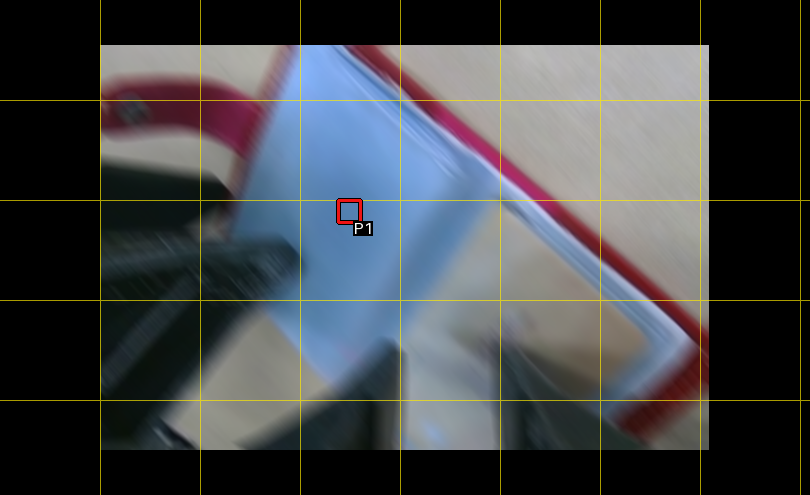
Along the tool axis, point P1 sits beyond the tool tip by 4.1 cm.
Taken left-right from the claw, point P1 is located 3.0 cm to the left.
